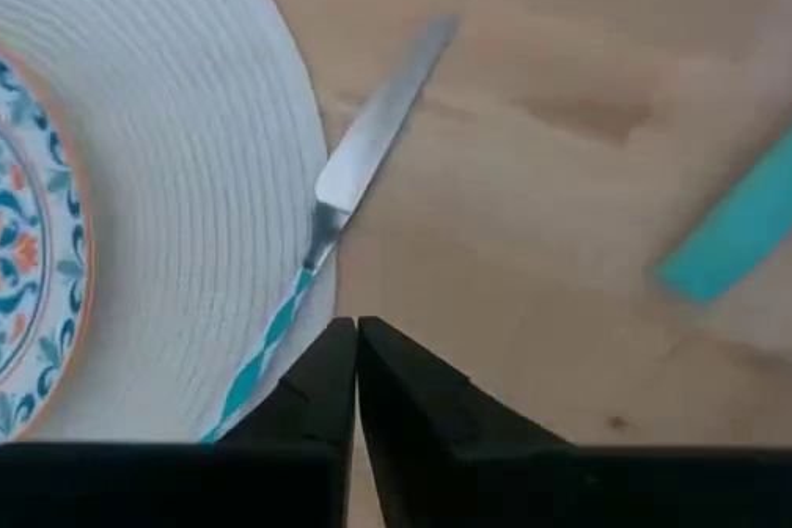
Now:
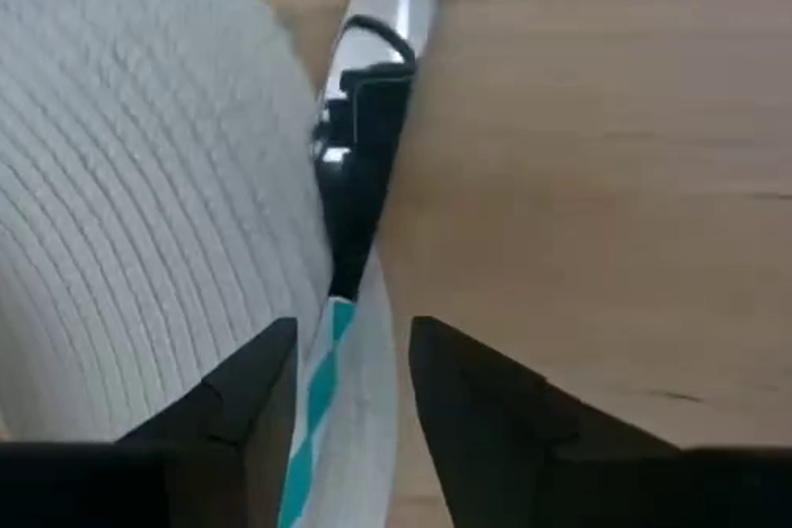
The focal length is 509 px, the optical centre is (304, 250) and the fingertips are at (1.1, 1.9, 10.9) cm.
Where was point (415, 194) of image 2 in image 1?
[368, 223]
